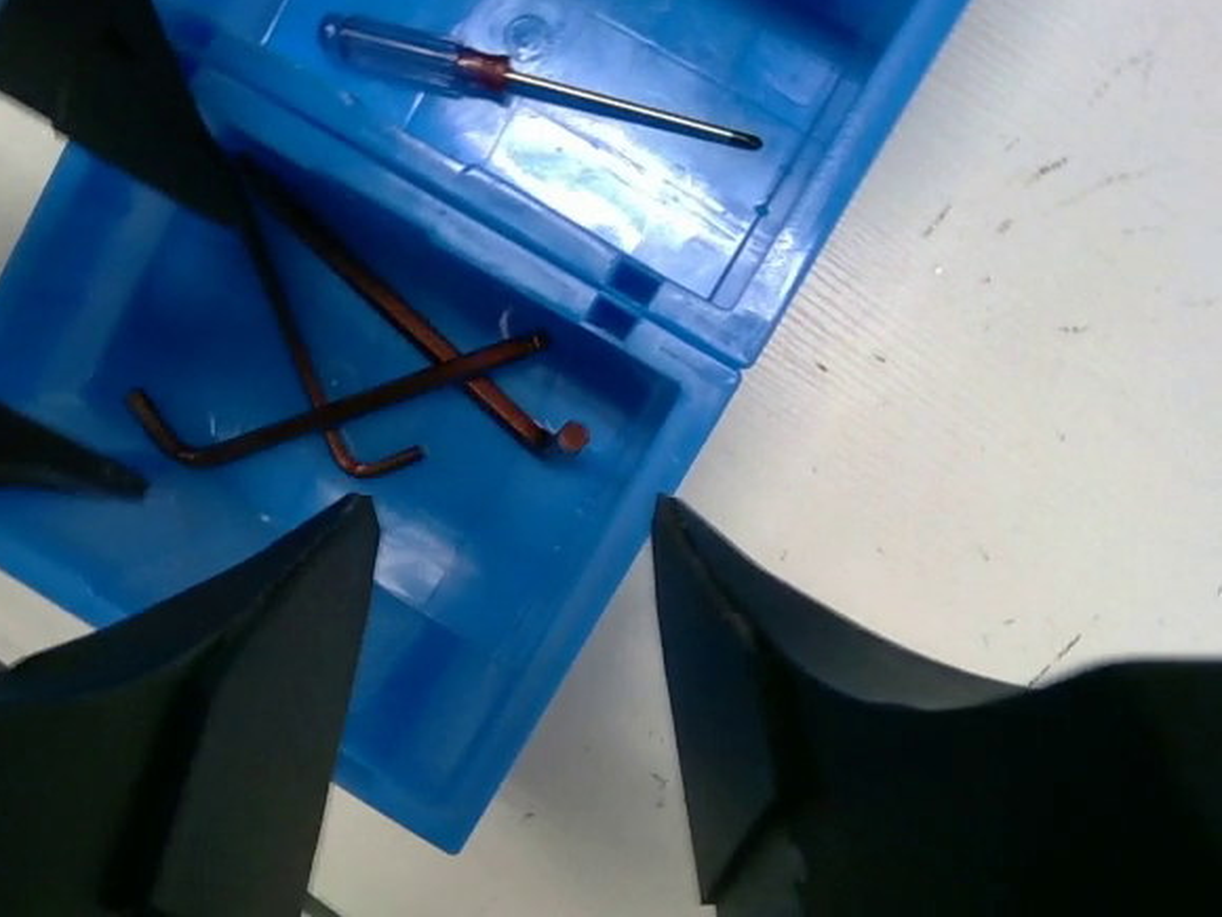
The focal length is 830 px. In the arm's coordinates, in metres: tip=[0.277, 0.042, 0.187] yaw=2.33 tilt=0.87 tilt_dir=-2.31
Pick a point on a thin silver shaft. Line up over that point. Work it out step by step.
Thin silver shaft: at (540, 85)
Going straight down, the gripper lands at: (568, 457)
Error right in the picture ≈ -0.011 m
Error up in the picture ≈ 0.139 m
Picture right, in the arm's axes = (cos(yaw), sin(yaw)) = (cos(2.33), sin(2.33)) = (-0.688, 0.725)
Picture up, in the arm's axes = (-sin(yaw), cos(yaw)) = (-0.725, -0.688)
Move = error right × picture right + error up × picture up = -0.011 × (-0.688, 0.725) + 0.139 × (-0.725, -0.688) = (-0.093, -0.104) m
New position = tip + move = (0.277, 0.042) + (-0.093, -0.104) = (0.184, -0.062) m
Distance to move = √((-0.093)² + (-0.104)²) = 0.140 m
Lined up before the move (within 0.02 m)? 0.140 ≥ 0.02, so no
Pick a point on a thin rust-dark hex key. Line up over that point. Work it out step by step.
Thin rust-dark hex key: at (494, 357)
Going straight down, the gripper lands at: (568, 457)
Error right in the picture ≈ -0.028 m
Error up in the picture ≈ 0.037 m
Picture right, in the arm's axes = (cos(yaw), sin(yaw)) = (cos(2.33), sin(2.33)) = (-0.688, 0.725)
Picture up, in the arm's axes = (-sin(yaw), cos(yaw)) = (-0.725, -0.688)
Move = error right × picture right + error up × picture up = -0.028 × (-0.688, 0.725) + 0.037 × (-0.725, -0.688) = (-0.008, -0.046) m
New position = tip + move = (0.277, 0.042) + (-0.008, -0.046) = (0.269, -0.004) m
Distance to move = √((-0.008)² + (-0.046)²) = 0.047 m
Lined up before the move (within 0.02 m)? 0.047 ≥ 0.02, so no
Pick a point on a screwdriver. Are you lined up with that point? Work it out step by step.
Screwdriver: at (376, 47)
Going straight down, the gripper lands at: (568, 457)
Error right in the picture ≈ -0.074 m
Error up in the picture ≈ 0.156 m
Picture right, in the arm's axes = (cos(yaw), sin(yaw)) = (cos(2.33), sin(2.33)) = (-0.688, 0.725)
Picture up, in the arm's axes = (-sin(yaw), cos(yaw)) = (-0.725, -0.688)
Move = error right × picture right + error up × picture up = -0.074 × (-0.688, 0.725) + 0.156 × (-0.725, -0.688) = (-0.062, -0.161) m
New position = tip + move = (0.277, 0.042) + (-0.062, -0.161) = (0.215, -0.119) m
Distance to move = √((-0.062)² + (-0.161)²) = 0.173 m
Lined up (within 0.02 m)? 0.173 ≥ 0.02, so no
